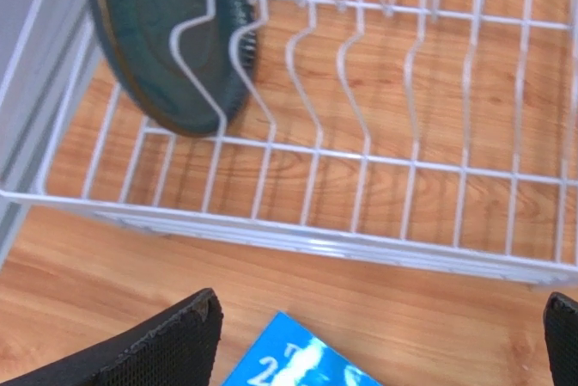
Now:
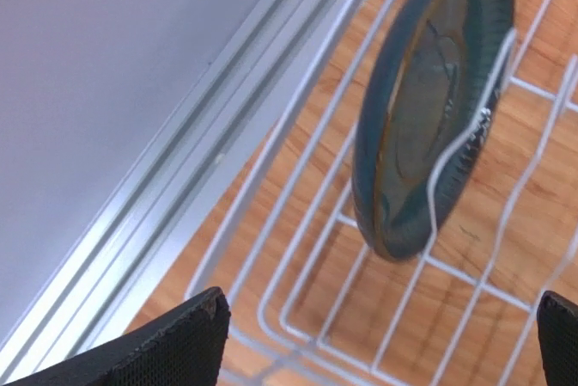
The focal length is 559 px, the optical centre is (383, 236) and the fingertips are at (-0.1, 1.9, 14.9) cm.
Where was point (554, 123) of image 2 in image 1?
[310, 22]
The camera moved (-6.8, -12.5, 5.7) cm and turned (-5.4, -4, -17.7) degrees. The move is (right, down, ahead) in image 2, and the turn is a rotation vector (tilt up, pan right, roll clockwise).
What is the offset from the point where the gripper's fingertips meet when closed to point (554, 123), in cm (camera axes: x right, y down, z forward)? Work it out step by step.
Same point in image 1: (310, 22)
Lens distortion: small
Corrected for the turn = (310, 22) rotated by (5.4, 4, 17.7) degrees = (426, -46)
Parallax in y = -46 - 123 = -169 px
Pixels from centre = -46 - 236 = -282 px
Depth = (focal length * move down - pixels from centre * move ahead) / parallax = (559 * (-12.5) - (-282) * 5.7) / (-169) = (-6987.5 - (-1607.4)) / (-169) = -5380.1 / (-169) = 31.8 cm
Right of the camera = (x - centre x) * depth / focal length = (554 - 383) * 31.8 / 559 = 9.7 cm
Down from the camera = (y - centre y) * depth / focal length = (123 - 236) * 31.8 / 559 = -6.4 cm
Offset = (right, down, depth) - fingertips = (9.7, -6.4, 31.8) - (-0.1, 1.9, 14.9) = (9.8, -8.3, 16.9) cm
If I closed now, would that point be between the fingertips? no
